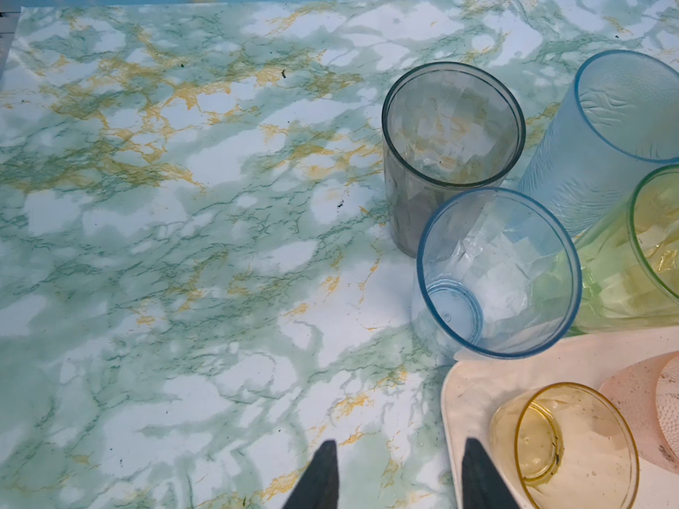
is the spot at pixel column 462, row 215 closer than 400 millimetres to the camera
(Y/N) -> Y
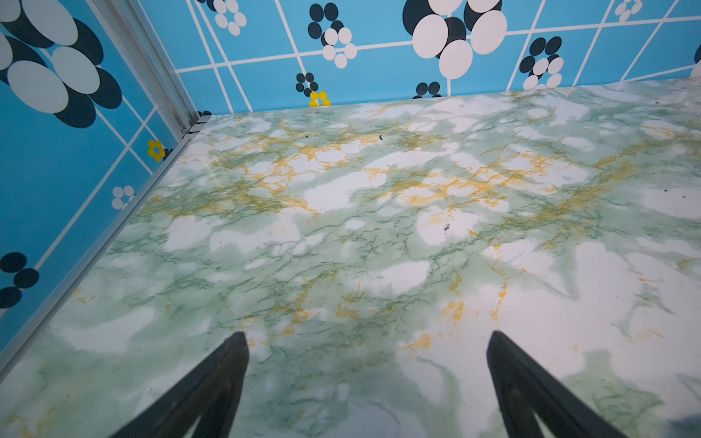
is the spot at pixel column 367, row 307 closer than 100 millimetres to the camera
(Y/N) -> N
